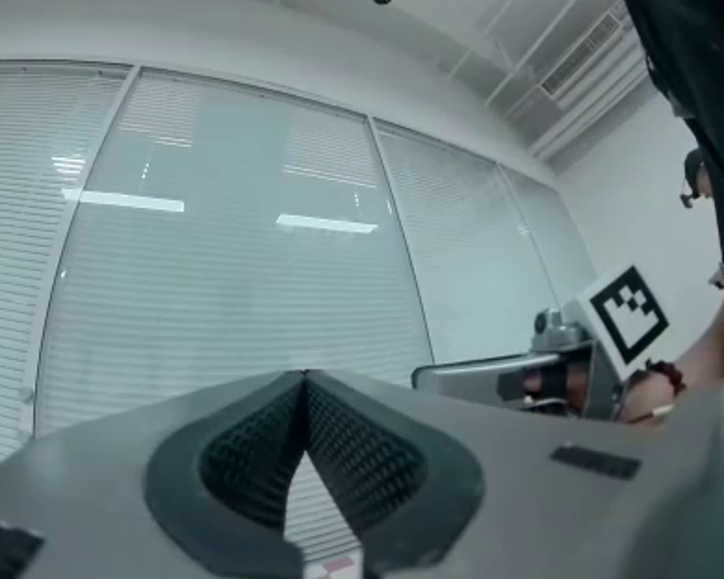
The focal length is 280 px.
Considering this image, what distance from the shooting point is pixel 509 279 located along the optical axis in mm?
1374

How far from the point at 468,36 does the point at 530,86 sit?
89.6cm

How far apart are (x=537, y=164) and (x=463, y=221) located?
67.17 inches

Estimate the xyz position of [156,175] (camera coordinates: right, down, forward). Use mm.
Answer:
(-600, -322, 632)

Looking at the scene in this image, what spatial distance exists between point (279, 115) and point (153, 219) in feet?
2.197

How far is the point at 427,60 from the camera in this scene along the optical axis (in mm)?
1886

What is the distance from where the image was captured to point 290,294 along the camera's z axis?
76.8 centimetres

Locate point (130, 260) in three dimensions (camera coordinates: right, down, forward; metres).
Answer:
(-0.576, -0.049, 0.553)

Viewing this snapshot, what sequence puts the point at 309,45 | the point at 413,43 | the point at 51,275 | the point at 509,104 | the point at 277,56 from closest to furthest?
1. the point at 51,275
2. the point at 277,56
3. the point at 309,45
4. the point at 413,43
5. the point at 509,104

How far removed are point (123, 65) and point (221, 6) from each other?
898 mm

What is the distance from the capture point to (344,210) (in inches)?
37.67

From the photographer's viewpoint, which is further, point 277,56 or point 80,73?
point 277,56

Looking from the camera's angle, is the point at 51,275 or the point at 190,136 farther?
the point at 190,136

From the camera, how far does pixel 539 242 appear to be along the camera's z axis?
171.9 cm

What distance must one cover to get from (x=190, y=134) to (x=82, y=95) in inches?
19.22

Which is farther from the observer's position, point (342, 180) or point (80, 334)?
point (342, 180)

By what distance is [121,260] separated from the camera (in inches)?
21.28

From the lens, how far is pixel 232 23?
3.178 feet

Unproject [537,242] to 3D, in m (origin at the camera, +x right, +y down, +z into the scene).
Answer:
(1.123, -0.257, 1.696)

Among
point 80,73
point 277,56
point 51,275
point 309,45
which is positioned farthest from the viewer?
point 309,45

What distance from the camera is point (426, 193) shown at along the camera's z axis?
123.9 cm

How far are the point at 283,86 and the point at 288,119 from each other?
0.199m

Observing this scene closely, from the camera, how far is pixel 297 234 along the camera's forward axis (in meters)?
0.832
